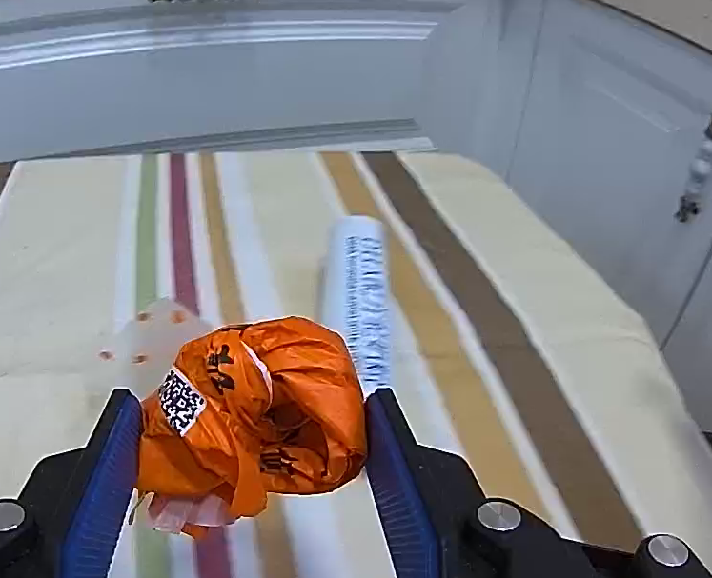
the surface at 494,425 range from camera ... 0.244 meters
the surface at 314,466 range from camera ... 0.116 meters
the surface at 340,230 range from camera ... 0.290 meters
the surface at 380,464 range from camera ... 0.107 meters
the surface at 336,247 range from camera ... 0.285 meters
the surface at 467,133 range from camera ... 0.837 meters
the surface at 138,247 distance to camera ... 0.310 meters
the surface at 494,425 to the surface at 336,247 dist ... 0.113 meters
